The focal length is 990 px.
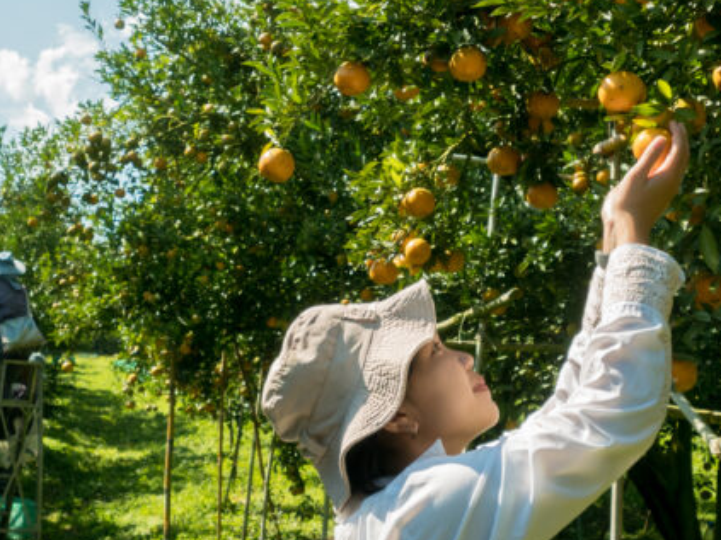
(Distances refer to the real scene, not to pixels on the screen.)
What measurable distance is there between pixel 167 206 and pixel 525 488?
5.80 metres

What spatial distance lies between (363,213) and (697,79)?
1.75 meters

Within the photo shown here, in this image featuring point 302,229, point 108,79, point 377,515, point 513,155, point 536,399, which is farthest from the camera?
point 108,79

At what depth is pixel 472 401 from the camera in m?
1.68

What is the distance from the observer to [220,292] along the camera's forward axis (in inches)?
274

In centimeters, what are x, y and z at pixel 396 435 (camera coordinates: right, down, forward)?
(5, 26, 161)

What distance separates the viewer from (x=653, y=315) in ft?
4.38

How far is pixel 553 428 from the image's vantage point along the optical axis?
52.7 inches

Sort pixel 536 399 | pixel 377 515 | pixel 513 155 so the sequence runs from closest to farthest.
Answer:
pixel 377 515
pixel 513 155
pixel 536 399

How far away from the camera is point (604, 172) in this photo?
8.30ft

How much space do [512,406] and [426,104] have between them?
2565 millimetres

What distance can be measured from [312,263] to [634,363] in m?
4.92

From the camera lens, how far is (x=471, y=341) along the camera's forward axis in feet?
11.3

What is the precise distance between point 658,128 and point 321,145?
3774 mm

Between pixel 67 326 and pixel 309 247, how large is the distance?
424cm

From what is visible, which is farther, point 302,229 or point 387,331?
point 302,229

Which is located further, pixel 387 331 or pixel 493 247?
pixel 493 247

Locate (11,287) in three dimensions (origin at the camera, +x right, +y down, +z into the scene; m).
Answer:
(-3.26, 0.16, 9.10)

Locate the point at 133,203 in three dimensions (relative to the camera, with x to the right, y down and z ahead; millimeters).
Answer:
(-1664, -488, 7152)

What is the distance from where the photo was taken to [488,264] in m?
3.51

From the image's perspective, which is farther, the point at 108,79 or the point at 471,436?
the point at 108,79

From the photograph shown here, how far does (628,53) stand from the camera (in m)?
1.82

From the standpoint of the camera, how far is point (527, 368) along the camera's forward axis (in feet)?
16.3
